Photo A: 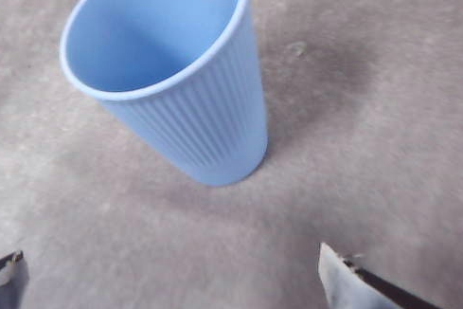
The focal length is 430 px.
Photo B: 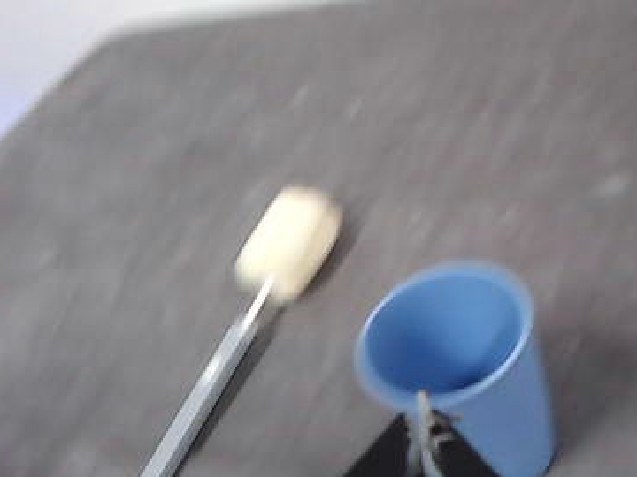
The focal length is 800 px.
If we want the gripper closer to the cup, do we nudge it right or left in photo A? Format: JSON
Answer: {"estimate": "left"}
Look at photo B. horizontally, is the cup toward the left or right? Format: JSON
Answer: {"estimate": "right"}
